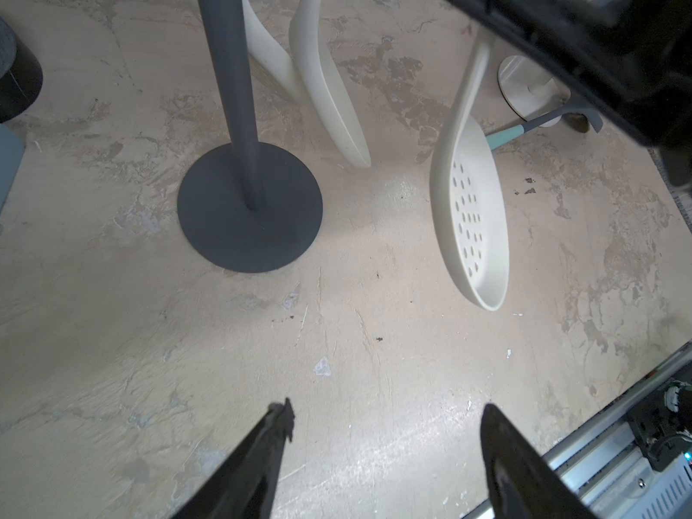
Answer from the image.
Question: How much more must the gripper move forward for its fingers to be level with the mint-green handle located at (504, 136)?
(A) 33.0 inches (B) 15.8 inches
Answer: (B)

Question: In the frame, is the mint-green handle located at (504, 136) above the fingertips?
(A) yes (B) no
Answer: (A)

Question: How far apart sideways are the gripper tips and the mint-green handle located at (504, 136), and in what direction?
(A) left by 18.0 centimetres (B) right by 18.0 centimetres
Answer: (B)

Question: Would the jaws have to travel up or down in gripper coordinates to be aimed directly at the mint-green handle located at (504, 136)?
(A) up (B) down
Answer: (A)

